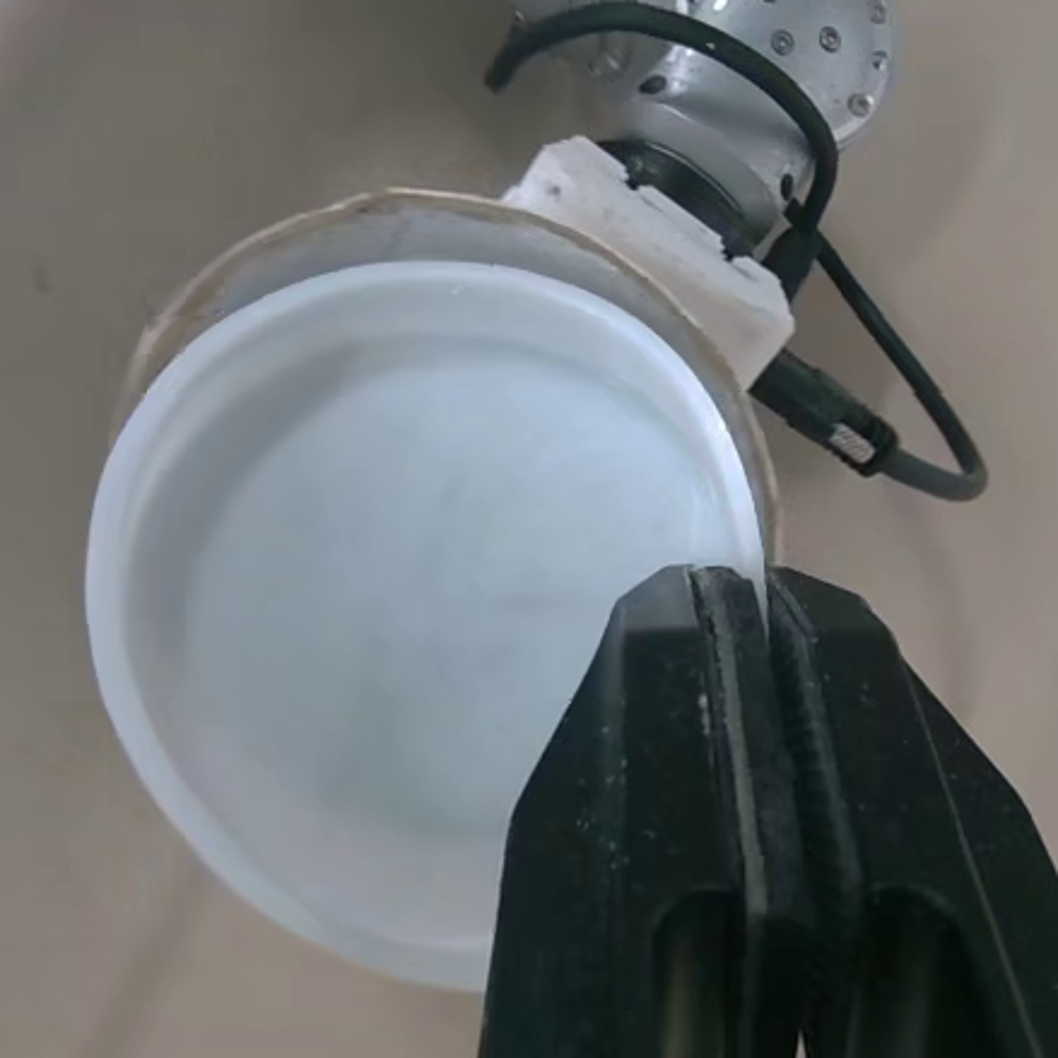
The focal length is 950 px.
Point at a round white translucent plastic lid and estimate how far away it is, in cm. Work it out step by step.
Location: (384, 502)
Edge pixels: (202, 854), (583, 292)
Size in the image = sqrt((583 - 202)^2 + (854 - 292)^2) = 679 px
True size: about 7.0 cm
Distance = focal length * true size / size in the image = 950 * 7.0 / 679 = 9.8 cm
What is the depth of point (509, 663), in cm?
10.8
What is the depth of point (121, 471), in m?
0.09
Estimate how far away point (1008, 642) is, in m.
0.28
